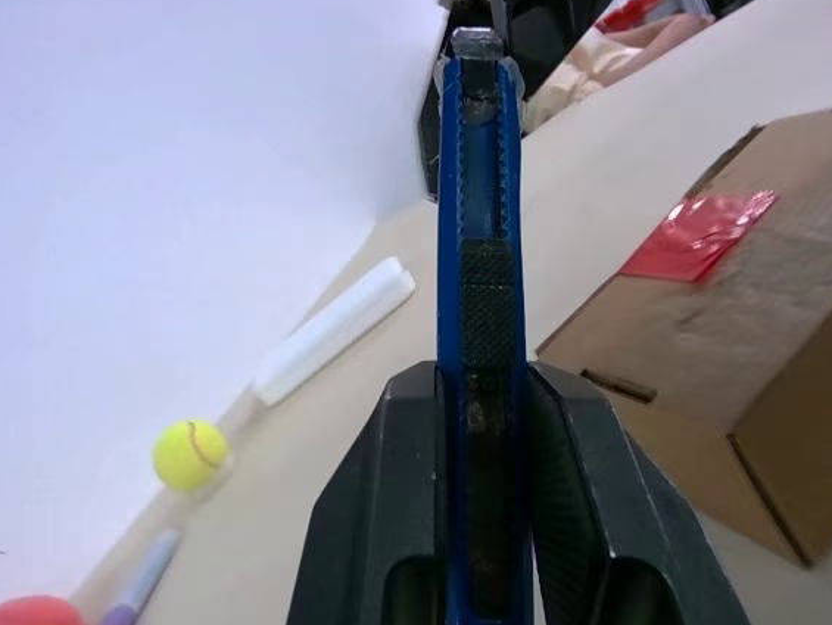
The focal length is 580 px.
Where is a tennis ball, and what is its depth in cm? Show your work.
Position in the image: (190, 450)
Endpoints: (157, 474), (220, 433)
Apparent span = sqrt((220 - 157)**2 + (474 - 433)**2) = 75 px
Real span ~ 6.3 cm
Distance = focal length * real span / apparent span = 580 * 6.3 / 75 = 48.7 cm
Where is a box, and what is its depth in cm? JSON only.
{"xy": [763, 379], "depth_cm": 12.7}
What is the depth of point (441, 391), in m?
0.08
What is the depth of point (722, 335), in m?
0.15
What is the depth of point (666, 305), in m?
0.18
